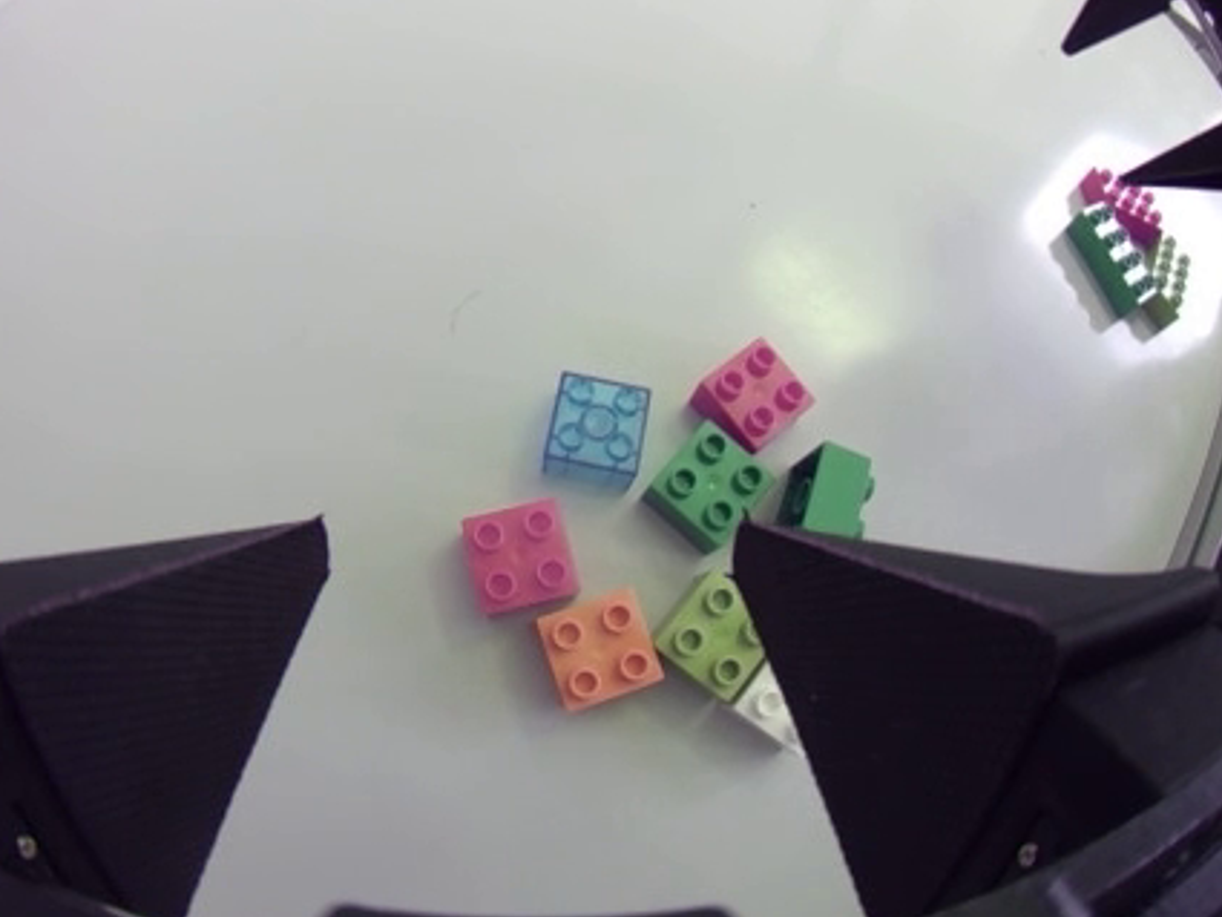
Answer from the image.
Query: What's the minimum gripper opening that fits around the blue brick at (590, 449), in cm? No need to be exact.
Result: 3 centimeters
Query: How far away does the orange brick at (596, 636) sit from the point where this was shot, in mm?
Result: 184 millimeters
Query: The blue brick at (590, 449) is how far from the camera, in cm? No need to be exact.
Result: 21 centimeters
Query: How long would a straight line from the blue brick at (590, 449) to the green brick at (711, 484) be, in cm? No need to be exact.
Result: 4 centimeters
